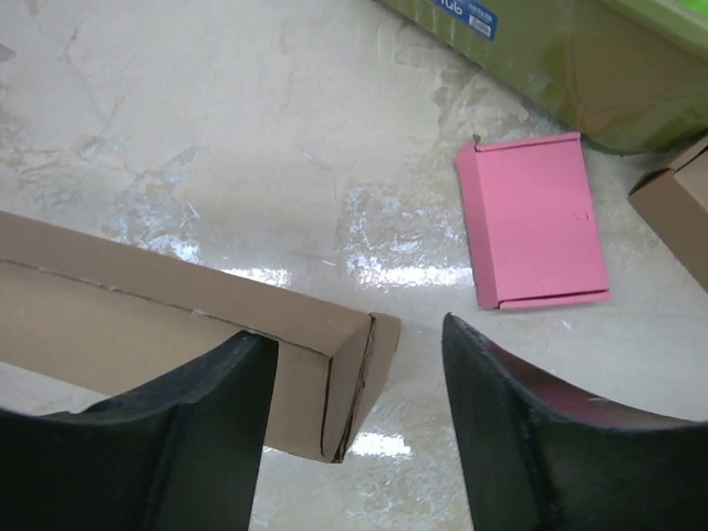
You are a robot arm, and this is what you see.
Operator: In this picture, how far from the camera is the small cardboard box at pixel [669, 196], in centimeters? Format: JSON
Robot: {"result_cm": 30.1}
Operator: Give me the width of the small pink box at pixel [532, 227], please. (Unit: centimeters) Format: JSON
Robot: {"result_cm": 9.2}
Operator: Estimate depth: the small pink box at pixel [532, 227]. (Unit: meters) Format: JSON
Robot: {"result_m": 0.326}
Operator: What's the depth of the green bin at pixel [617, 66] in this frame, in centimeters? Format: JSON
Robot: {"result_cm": 24.7}
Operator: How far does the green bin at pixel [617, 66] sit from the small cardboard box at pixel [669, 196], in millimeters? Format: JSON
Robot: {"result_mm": 108}
